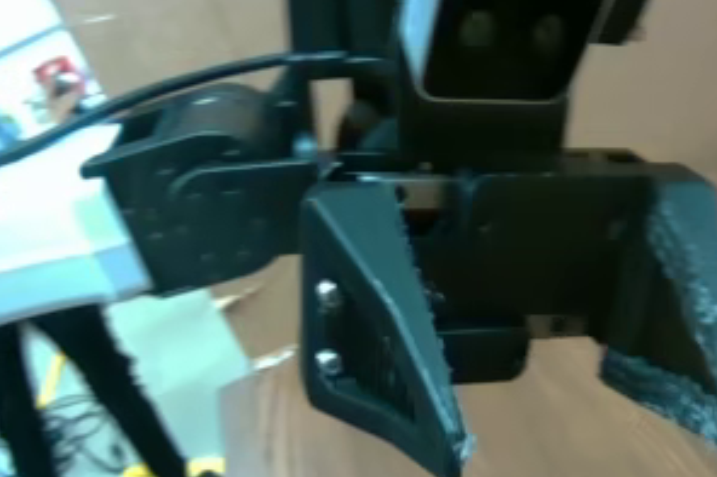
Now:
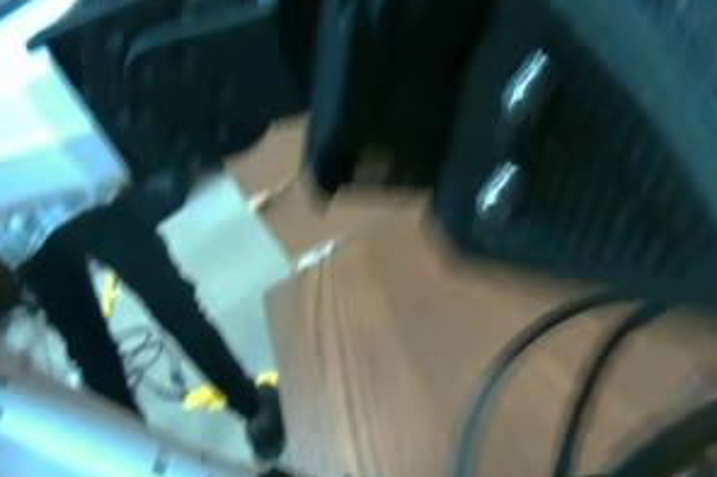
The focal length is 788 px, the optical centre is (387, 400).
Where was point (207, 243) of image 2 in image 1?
[154, 322]
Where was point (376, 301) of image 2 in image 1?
hidden
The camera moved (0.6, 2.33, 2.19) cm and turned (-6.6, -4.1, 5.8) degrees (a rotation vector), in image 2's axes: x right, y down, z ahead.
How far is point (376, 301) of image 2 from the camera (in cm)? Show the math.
Same point in image 1: hidden, so can't triangulate
Estimated depth ≈ 88.5 cm
